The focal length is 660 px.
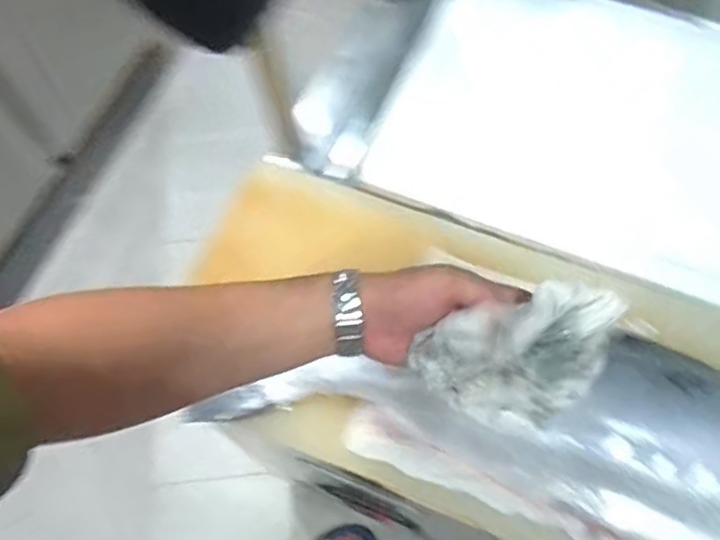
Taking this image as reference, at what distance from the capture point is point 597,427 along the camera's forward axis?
1.911 feet

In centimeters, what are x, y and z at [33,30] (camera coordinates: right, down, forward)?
(-70.0, -51.6, 146.7)

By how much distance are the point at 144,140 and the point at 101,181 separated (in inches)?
6.11

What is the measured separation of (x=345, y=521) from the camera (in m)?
1.366

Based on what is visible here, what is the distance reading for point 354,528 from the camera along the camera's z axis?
4.436 ft

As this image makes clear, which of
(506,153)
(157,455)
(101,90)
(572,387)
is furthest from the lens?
(101,90)

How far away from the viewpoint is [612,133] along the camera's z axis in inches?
34.03

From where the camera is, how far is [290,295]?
467 millimetres

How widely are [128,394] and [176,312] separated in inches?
2.39

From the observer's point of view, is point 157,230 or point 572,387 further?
point 157,230

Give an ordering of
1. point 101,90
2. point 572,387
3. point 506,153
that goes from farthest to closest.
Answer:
point 101,90 → point 506,153 → point 572,387

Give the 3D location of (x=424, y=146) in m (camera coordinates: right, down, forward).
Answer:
(0.083, -0.157, 0.834)

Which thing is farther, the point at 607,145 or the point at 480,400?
the point at 607,145

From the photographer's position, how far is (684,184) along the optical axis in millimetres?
848

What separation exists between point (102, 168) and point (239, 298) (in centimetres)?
143.8

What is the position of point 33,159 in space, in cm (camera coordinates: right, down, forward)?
(-80.8, -27.4, 169.3)

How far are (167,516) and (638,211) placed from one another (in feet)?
3.805

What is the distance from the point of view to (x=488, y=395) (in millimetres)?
444

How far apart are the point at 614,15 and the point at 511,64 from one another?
163mm

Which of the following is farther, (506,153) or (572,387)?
(506,153)

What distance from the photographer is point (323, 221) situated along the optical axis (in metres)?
0.802

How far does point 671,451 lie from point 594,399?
78 millimetres

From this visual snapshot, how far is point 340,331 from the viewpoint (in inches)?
18.54
